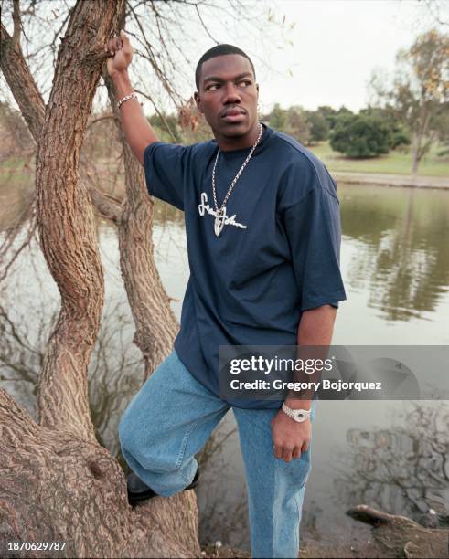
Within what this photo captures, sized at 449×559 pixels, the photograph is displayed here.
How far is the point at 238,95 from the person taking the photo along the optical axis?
1507 millimetres

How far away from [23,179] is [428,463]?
223 inches

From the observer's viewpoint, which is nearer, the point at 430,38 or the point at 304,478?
the point at 304,478

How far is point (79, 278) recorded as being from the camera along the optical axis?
2.89 metres

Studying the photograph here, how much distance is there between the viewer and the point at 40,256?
898 centimetres

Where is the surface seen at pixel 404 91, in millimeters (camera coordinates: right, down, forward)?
(11744, -12251, 29078)

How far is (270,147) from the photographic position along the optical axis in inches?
59.1

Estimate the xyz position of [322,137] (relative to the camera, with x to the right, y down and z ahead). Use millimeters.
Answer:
(8946, -13001, 40781)

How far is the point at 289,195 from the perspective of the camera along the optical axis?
1.38 meters

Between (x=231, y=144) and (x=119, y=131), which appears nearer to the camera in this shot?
(x=231, y=144)

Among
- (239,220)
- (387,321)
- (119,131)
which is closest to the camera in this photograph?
(239,220)

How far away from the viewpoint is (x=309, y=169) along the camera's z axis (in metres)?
1.38

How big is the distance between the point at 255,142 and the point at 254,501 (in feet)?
4.17

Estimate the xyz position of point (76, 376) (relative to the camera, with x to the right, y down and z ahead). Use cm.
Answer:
(-101, 67, 305)

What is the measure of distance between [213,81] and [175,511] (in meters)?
1.86

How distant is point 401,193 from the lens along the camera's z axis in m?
22.8

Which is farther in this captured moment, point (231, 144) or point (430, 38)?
point (430, 38)

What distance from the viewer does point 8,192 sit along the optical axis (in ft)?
21.3

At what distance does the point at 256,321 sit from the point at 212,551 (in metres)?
2.22

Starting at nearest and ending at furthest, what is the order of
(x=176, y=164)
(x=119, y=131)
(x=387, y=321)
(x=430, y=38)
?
(x=176, y=164) → (x=119, y=131) → (x=430, y=38) → (x=387, y=321)

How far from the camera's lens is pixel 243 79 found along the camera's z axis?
153 centimetres

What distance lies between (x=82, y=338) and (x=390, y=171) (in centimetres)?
3143

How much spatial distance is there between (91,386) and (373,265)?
21.7 feet
